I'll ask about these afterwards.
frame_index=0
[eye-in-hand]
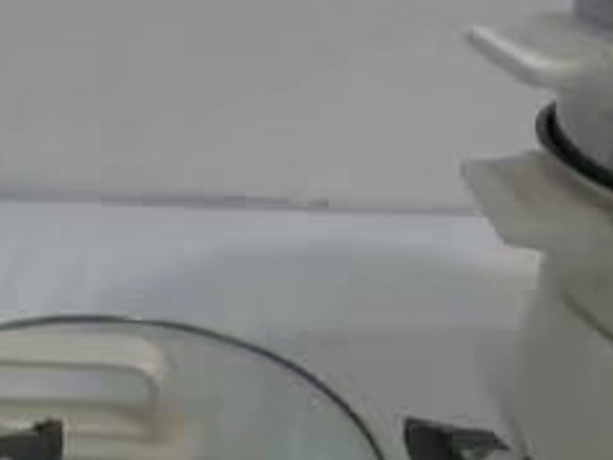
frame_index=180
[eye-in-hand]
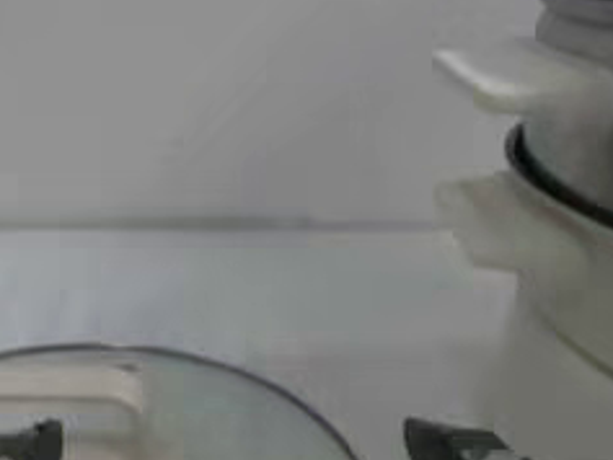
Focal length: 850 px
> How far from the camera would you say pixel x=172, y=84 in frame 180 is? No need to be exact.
The depth is 64cm.
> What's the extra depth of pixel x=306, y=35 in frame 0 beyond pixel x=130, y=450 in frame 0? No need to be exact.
30cm farther.
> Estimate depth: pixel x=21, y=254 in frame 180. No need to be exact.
Pixel x=21, y=254 in frame 180 sits about 62cm away.
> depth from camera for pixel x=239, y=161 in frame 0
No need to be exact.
Maybe 67cm.
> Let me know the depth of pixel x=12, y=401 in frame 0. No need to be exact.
I'd say 35cm.
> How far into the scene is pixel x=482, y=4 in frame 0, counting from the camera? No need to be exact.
Roughly 64cm.
